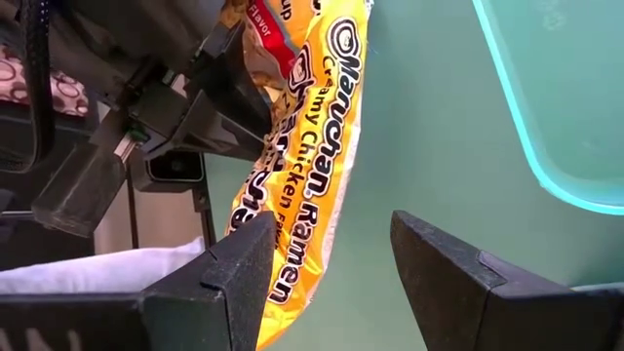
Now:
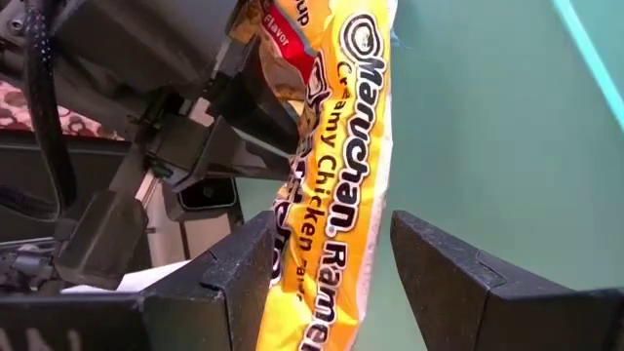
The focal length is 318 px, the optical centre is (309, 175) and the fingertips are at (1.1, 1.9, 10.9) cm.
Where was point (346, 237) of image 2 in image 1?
[318, 200]
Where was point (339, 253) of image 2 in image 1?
[312, 212]
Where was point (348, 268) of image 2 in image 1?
[318, 227]
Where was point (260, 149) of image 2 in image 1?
[234, 127]
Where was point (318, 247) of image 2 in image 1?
[295, 205]
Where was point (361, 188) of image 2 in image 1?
[334, 162]
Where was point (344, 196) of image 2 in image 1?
[321, 166]
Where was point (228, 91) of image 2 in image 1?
[208, 70]
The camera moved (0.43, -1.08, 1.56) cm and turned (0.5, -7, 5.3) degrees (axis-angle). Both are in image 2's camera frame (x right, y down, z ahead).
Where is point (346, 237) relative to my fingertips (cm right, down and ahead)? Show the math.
In image 1: (318, 200)
Lens distortion: small
Corrected for the turn = (318, 200) rotated by (-0.5, 7, -5.3) degrees = (360, 200)
Shift in y = 200 − 237 = -37 px
Pixels from centre = 200 − 175 = 25 px
Depth = (focal length × move down − pixels from centre × move ahead) ÷ shift = (318 × (-1.08) − 25 × 1.56) ÷ (-37) = (-343.44 − 39) ÷ (-37) = -382.44 ÷ (-37) = 10.3 cm
Right of the camera = (x − centre x) × depth ÷ focal length = (346 − 309) × 10.3 ÷ 318 = 1.2 cm
Down from the camera = (y − centre y) × depth ÷ focal length = (237 − 175) × 10.3 ÷ 318 = 2.0 cm
Offset = (right, down, depth) − fingertips = (1.2, 2.0, 10.3) − (1.1, 1.9, 10.9) = (0.1, 0.1, -0.6) cm
Between the fingers? yes
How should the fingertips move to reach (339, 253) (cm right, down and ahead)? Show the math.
In image 1: (312, 212)
Lens distortion: small
Corrected for the turn = (312, 212) rotated by (-0.5, 7, -5.3) degrees = (355, 213)
Shift in y = 213 − 253 = -40 px
Pixels from centre = 213 − 175 = 38 px
Depth = (focal length × move down − pixels from centre × move ahead) ÷ shift = (318 × (-1.08) − 38 × 1.56) ÷ (-40) = (-343.44 − 59.28) ÷ (-40) = -402.72 ÷ (-40) = 10.1 cm
Right of the camera = (x − centre x) × depth ÷ focal length = (339 − 309) × 10.1 ÷ 318 = 1.0 cm
Down from the camera = (y − centre y) × depth ÷ focal length = (253 − 175) × 10.1 ÷ 318 = 2.5 cm
Offset = (right, down, depth) − fingertips = (1.0, 2.5, 10.1) − (1.1, 1.9, 10.9) = (-0.1, 0.6, -0.8) cm
Between the fingers? yes
